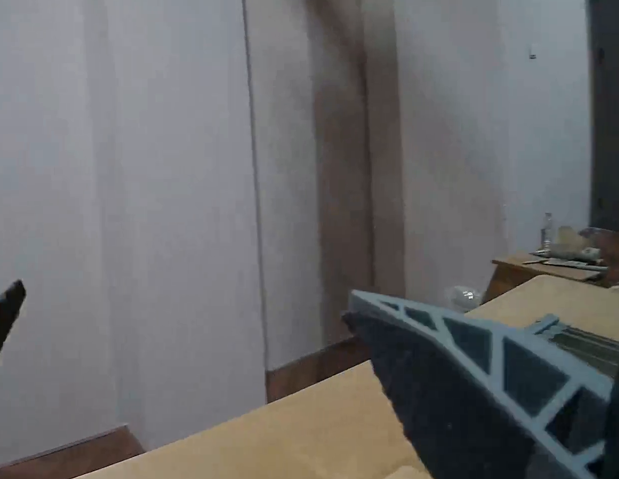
What is the distance between the camera and the point at column 0, row 231?
135cm

Is the point at column 500, row 75 set back farther from the camera than the point at column 308, row 155?
Yes

Please report the distance between the lens and the point at column 230, row 308.
175cm

Camera distance of the point at column 493, row 129?
273cm

I'd like the distance from the camera to the point at column 405, row 287.
240cm

Estimate how far from the lens the point at column 339, row 96 is.
220cm

Measure how far the point at column 0, row 231 and the point at column 230, row 308 are from each other.
82cm

